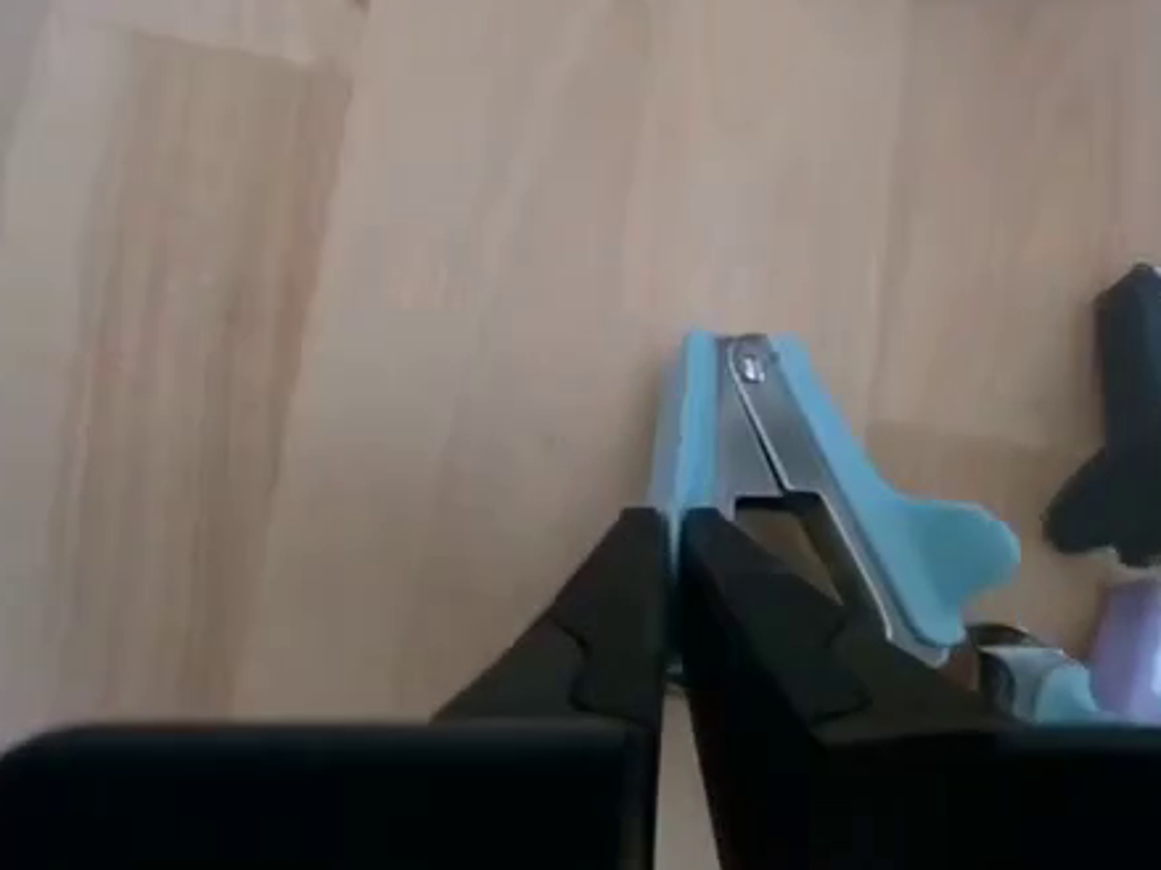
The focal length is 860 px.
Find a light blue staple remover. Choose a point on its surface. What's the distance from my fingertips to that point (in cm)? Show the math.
Where the fingertips would meet: at (677, 552), depth ≈ 10.9 cm
Light blue staple remover: at (760, 445), depth ≈ 13.0 cm
Ahead = object depth − fingertip depth = 13.0 − 10.9 = 2.1 cm
Right of the fingertips ≈ 1.5 cm
Down from the fingertips ≈ -1.3 cm
Distance = √(ahead² + right² + down²) = √(2.1² + 1.5² + (-1.3)²) = 2.9 cm
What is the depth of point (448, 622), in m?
0.132
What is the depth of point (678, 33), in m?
0.149
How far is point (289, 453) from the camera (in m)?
0.131
